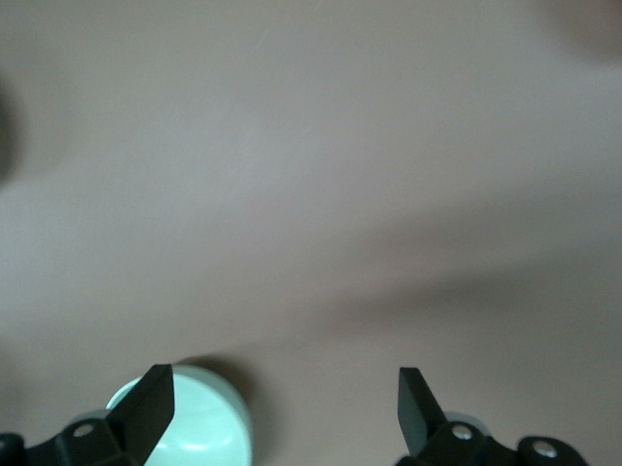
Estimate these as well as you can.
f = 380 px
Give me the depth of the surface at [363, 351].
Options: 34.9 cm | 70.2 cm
34.9 cm
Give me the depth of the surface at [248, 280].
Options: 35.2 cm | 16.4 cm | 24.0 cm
35.2 cm
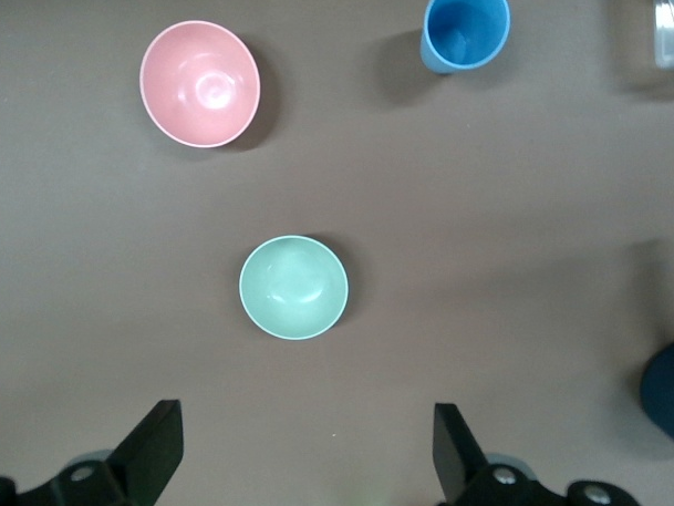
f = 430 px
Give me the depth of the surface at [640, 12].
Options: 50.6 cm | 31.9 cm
50.6 cm
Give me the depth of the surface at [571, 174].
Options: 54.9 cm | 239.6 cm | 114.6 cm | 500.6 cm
54.9 cm
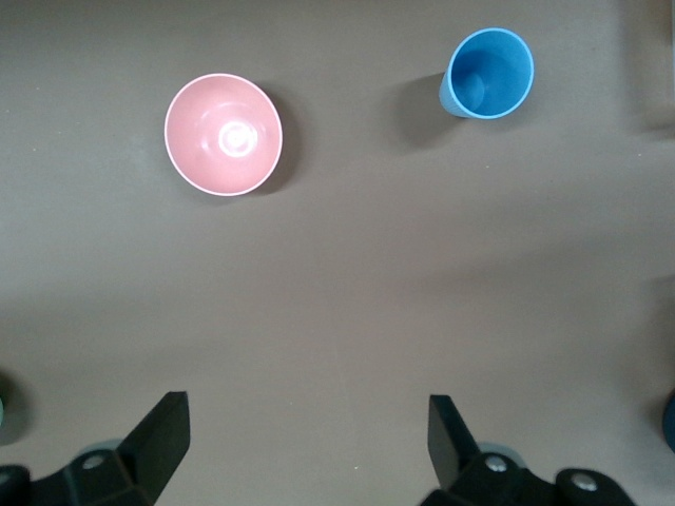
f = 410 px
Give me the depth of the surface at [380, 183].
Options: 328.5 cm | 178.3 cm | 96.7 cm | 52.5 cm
52.5 cm
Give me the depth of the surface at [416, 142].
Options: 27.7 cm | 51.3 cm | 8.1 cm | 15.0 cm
51.3 cm
